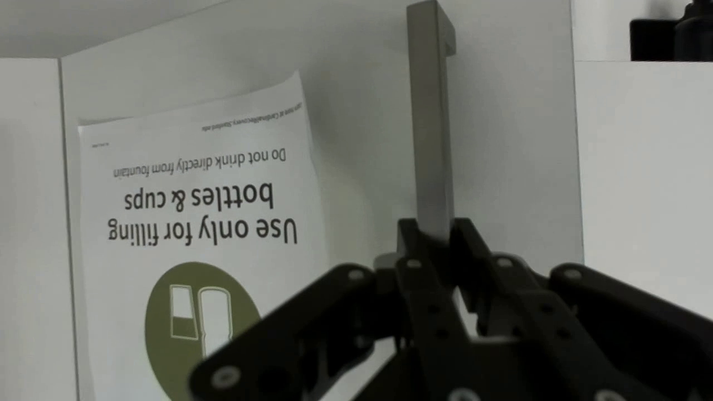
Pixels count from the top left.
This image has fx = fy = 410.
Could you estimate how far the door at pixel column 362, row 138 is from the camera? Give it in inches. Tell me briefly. Estimated at 8.2 inches.
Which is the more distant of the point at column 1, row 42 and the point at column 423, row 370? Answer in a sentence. The point at column 1, row 42, it's more distant.
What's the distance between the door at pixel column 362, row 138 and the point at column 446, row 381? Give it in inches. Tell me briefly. roughly 6.0 inches
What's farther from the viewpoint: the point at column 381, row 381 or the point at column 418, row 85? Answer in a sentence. The point at column 418, row 85 is farther.
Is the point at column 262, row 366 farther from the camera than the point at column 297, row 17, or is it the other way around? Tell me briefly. The point at column 297, row 17, by depth.
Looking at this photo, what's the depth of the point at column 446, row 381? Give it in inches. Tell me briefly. Close to 2.9 inches.
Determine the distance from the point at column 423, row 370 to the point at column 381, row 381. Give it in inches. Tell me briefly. About 0.5 inches, straight-line.
